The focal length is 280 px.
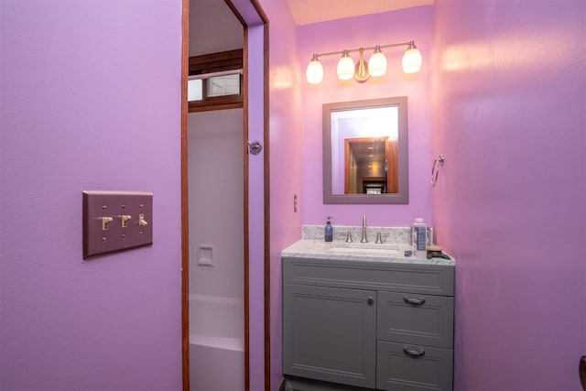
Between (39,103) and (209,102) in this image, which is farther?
(209,102)

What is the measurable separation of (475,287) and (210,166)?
6.02ft

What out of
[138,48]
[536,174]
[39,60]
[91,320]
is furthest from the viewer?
[536,174]

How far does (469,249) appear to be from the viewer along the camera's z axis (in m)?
1.25

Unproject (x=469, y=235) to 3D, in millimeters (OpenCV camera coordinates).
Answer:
(796, 182, 1247)

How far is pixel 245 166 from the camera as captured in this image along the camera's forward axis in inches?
58.4

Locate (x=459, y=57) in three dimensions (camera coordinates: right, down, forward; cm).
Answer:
(82, -68, 136)

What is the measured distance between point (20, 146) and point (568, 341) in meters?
1.09

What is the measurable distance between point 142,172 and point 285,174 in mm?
1221

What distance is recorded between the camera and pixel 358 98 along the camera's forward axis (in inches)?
84.1

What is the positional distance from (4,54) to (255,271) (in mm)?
1272

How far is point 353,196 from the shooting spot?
2.14 m

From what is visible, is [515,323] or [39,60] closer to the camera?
[39,60]

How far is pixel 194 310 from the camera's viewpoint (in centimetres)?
216

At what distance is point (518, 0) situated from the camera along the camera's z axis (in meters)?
0.80

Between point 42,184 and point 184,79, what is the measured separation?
1.45 feet

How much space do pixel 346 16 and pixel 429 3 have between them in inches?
22.9

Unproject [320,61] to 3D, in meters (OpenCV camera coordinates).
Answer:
(0.22, -1.07, 2.21)

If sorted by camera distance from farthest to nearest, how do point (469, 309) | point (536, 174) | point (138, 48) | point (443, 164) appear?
point (443, 164) > point (469, 309) > point (536, 174) > point (138, 48)

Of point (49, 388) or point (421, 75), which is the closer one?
point (49, 388)

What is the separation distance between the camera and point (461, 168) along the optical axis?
1.35m

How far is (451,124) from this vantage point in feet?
4.91

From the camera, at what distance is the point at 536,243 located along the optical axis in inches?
28.6
